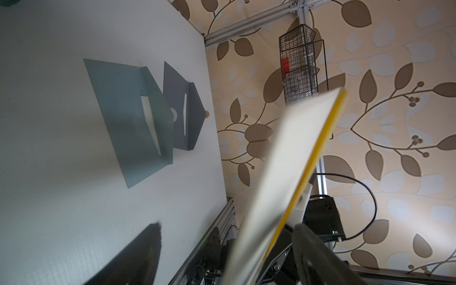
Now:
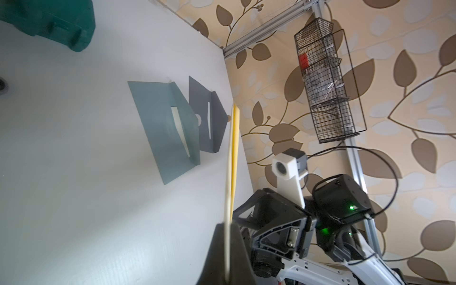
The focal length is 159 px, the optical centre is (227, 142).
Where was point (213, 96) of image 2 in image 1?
[191, 87]
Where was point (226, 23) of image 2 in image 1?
[210, 8]
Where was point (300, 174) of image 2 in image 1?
moved
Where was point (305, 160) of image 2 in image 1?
moved
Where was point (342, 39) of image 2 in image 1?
[321, 49]
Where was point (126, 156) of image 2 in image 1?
[79, 155]
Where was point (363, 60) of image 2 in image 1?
[336, 73]
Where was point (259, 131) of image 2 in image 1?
[235, 128]
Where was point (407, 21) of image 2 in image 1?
[375, 43]
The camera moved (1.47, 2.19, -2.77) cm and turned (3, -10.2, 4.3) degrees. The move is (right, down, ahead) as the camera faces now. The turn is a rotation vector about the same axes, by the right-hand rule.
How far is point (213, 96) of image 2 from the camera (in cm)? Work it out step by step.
Match in image 1: (191, 87)
Lens distortion: small
Corrected for the turn = (191, 87) rotated by (-3, 10.2, -4.3) degrees = (217, 99)
Shift in x = 217 − 213 = 4 px, too small to triangulate
Estimated depth ≈ 57.3 cm
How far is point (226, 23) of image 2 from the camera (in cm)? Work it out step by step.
Match in image 1: (210, 8)
Lens distortion: small, but non-square pixels can throw off triangulation
Estimated depth ≈ 63.5 cm
